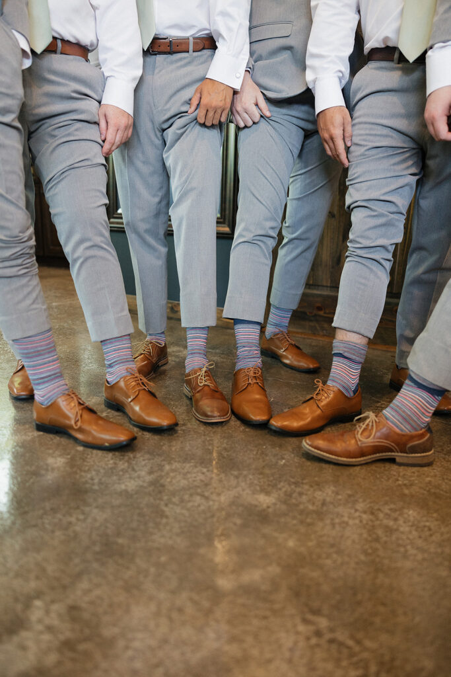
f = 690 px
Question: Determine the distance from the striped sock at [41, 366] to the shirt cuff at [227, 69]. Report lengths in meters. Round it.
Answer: roughly 0.92 m

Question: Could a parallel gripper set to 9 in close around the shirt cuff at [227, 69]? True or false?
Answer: true

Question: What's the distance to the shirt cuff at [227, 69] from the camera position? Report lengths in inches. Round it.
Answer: roughly 72 in

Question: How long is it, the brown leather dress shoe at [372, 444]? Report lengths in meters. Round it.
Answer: roughly 0.30 m

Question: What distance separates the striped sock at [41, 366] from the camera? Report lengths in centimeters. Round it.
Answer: roughly 164 cm

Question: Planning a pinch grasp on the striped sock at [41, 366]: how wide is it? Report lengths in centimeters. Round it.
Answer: roughly 8 cm

